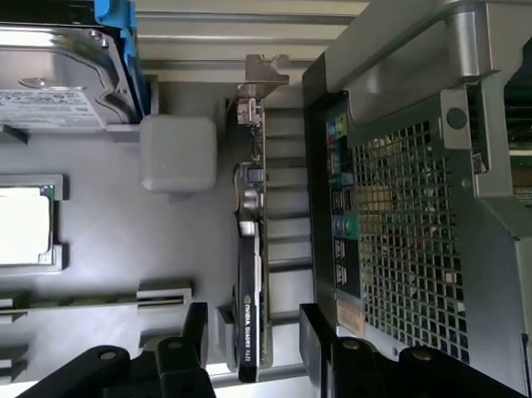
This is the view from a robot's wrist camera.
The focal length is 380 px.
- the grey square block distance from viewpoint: 14 centimetres
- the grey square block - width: 3 centimetres
